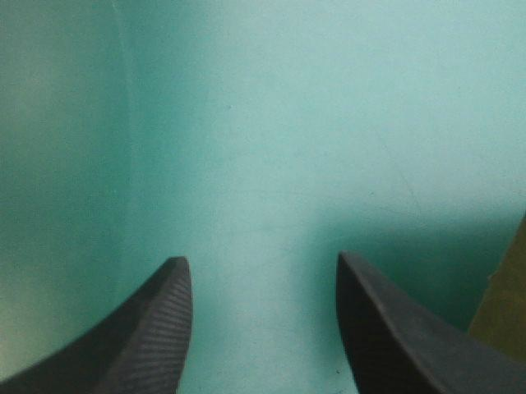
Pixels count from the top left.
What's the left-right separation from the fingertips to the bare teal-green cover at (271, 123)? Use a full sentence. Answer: In the left-right direction, the bare teal-green cover at (271, 123) is displaced from the claw by 1 centimetre to the right.
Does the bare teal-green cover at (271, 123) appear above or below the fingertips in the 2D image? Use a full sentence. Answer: In the 2D image, the bare teal-green cover at (271, 123) is above the fingertips.
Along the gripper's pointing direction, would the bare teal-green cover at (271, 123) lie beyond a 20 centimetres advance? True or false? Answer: True
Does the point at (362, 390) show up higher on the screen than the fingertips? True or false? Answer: False.
